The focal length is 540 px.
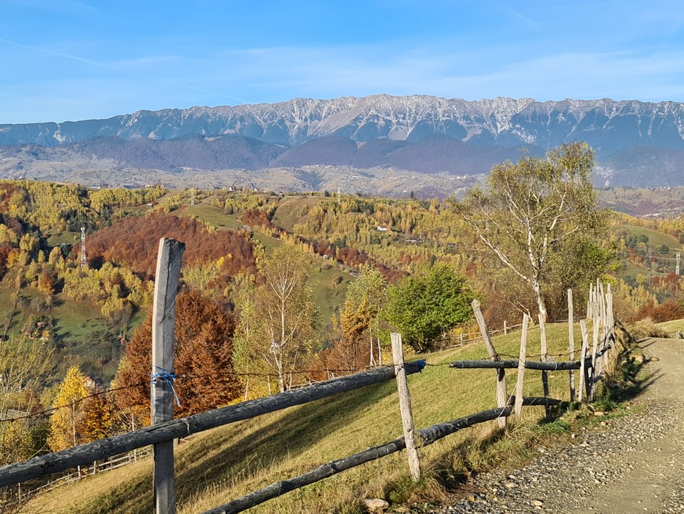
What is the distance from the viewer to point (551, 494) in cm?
796

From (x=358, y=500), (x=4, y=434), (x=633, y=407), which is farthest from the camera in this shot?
(x=4, y=434)

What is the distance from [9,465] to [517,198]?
3606 cm

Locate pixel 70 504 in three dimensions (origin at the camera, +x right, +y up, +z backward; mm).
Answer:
(-10921, -9935, -21672)

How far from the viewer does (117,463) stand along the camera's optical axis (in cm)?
3950

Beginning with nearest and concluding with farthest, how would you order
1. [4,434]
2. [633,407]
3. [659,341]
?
1. [633,407]
2. [4,434]
3. [659,341]

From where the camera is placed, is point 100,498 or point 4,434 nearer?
point 4,434

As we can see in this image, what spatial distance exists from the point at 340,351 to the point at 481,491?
61054mm

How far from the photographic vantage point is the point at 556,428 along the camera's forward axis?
11.0 meters

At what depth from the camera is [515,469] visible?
29.2 feet

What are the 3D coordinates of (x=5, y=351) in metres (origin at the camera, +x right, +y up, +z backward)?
(-14.66, -4.10, -23.52)

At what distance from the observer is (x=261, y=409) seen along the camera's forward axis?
6988 mm

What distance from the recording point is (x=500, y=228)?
38.9m

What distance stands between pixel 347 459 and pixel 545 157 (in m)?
34.5

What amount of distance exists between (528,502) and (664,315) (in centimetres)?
8039

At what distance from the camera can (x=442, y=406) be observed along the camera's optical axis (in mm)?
19188

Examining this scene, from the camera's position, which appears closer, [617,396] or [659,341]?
[617,396]

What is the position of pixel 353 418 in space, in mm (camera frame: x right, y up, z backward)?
(501, -6876, -23062)

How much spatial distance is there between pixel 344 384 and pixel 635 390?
1279cm

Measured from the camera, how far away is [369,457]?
795 cm

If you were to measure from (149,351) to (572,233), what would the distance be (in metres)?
38.3

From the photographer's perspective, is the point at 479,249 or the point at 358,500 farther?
the point at 479,249

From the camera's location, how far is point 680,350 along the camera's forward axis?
25.3 metres
